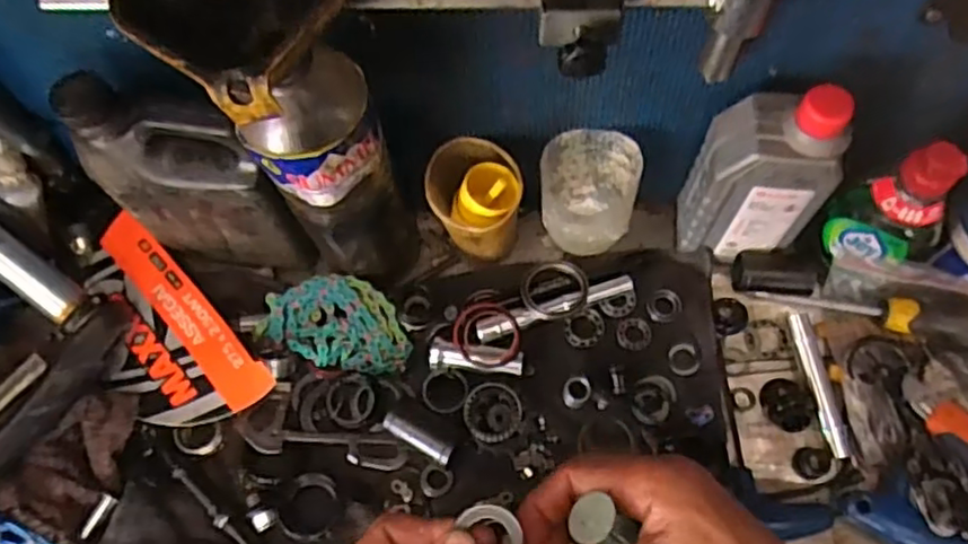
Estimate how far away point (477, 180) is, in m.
0.527
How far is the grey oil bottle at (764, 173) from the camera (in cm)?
51.5
